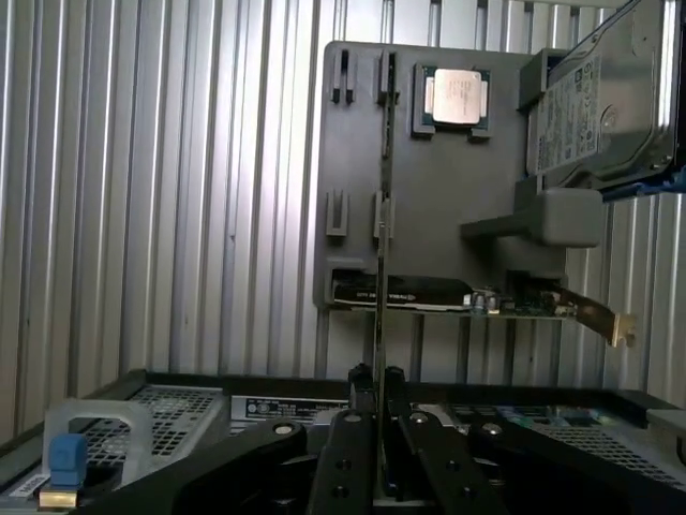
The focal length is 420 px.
Q1. I'd like the distance from the camera to point column 404, row 132.
A: 84.4 cm
B: 21.3 cm
C: 33.7 cm
D: 53.4 cm
A1. C: 33.7 cm

Q2. How far from the camera would you say point column 549, row 325 is?
A: 36.0 cm
B: 20.0 cm
A2. A: 36.0 cm

Q3. From the camera, how far is point column 164, row 469?
A: 17.8 cm
B: 83.0 cm
C: 38.5 cm
D: 8.2 cm
A3. D: 8.2 cm

Q4. From point column 549, row 325, how far is point column 248, row 102?
A: 17.7 cm
B: 31.4 cm
A4. B: 31.4 cm

Q5. Find the distance between point column 164, row 150 and point column 164, row 469.
A: 30.6 cm
B: 11.8 cm
C: 19.0 cm
A5. A: 30.6 cm

Q6. Point column 592, row 412 is how far from point column 125, row 132?
A: 89.6 cm
B: 185.4 cm
C: 43.3 cm
A6. C: 43.3 cm

Q7. How far does the camera sit from point column 592, row 412?
A: 33.0 cm
B: 47.2 cm
A7. A: 33.0 cm

